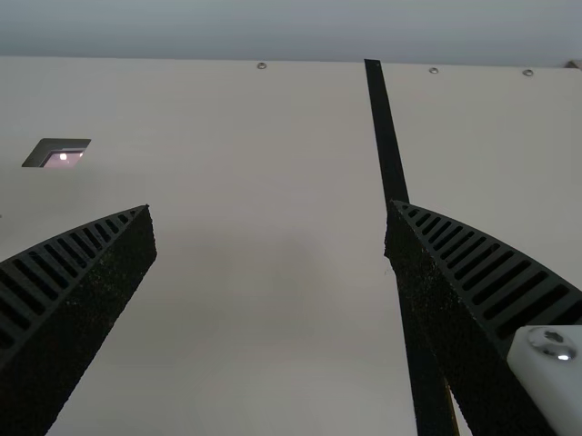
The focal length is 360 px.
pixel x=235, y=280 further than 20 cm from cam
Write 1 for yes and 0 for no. 1
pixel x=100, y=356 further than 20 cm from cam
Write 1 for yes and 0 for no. 1
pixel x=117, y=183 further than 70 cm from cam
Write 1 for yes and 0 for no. 0
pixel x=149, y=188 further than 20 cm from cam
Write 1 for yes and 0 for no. 1
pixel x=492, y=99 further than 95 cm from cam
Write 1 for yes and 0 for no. 0
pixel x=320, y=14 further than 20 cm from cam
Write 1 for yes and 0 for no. 1
